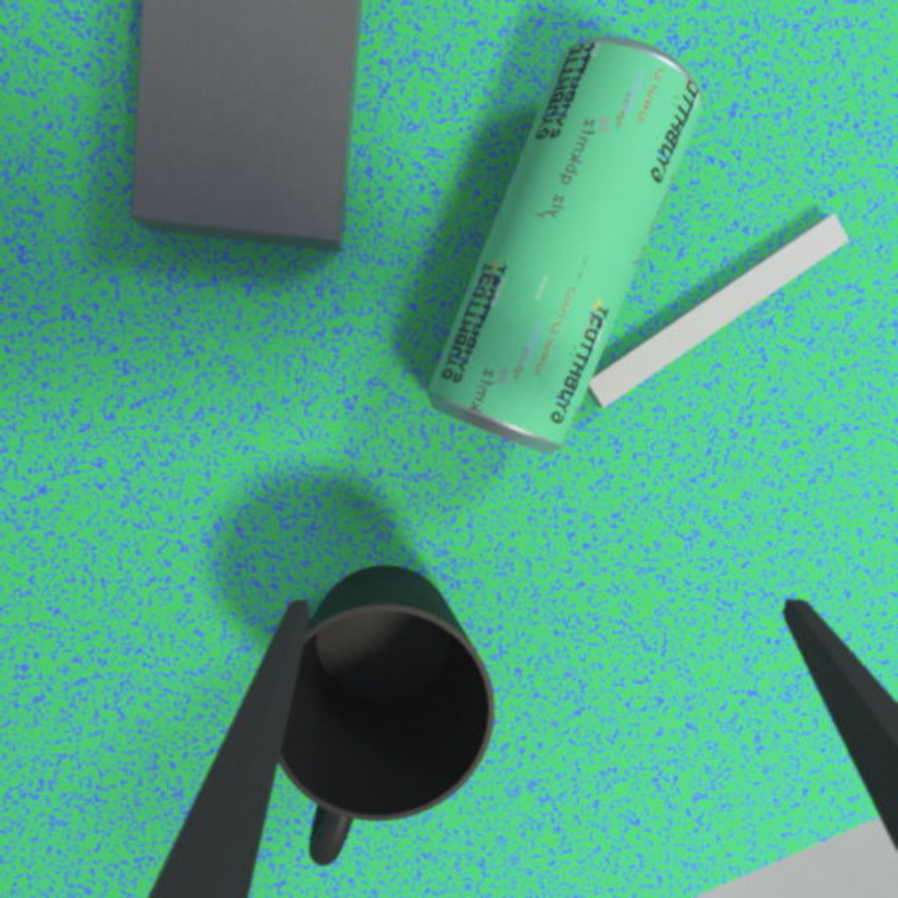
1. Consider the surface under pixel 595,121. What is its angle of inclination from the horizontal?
Approximately 22 degrees
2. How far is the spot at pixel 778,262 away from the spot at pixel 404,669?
Approximately 21.9 cm
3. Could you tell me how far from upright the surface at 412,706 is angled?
Approximately 6 degrees
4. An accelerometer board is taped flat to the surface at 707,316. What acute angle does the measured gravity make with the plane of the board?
Approximately 90 degrees
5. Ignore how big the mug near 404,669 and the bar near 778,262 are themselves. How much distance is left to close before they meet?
Approximately 9.7 cm
